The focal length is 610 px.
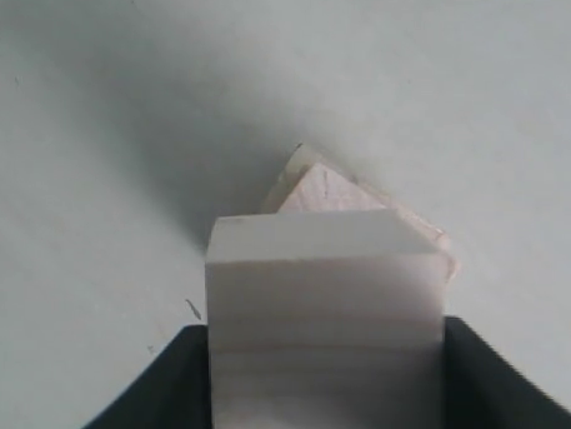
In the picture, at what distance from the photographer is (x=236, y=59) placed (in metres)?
0.36

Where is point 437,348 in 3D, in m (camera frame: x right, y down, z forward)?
(0.026, 0.023, 0.107)

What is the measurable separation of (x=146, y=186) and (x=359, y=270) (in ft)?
0.89

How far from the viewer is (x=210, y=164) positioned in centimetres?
35.8

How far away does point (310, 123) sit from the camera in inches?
14.02

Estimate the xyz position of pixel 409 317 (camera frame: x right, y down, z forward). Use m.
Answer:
(0.021, 0.018, 0.106)

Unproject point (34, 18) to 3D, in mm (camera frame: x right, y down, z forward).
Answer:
(-145, -114, 363)

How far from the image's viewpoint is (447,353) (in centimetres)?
10.4

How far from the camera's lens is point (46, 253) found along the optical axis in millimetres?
361

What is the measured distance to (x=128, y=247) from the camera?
359 mm

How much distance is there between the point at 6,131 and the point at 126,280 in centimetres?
11.0

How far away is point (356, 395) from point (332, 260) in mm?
24

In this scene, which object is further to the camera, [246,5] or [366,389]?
[246,5]

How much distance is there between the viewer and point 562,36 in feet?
1.16

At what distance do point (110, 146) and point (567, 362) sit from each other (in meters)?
0.29

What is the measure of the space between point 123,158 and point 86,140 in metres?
0.02

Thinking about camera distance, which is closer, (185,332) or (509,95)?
(185,332)

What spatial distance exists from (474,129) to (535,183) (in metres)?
0.05

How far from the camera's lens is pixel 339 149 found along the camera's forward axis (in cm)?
35.5

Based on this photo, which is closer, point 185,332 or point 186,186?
point 185,332

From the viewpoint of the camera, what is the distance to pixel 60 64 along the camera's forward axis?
36.2 centimetres
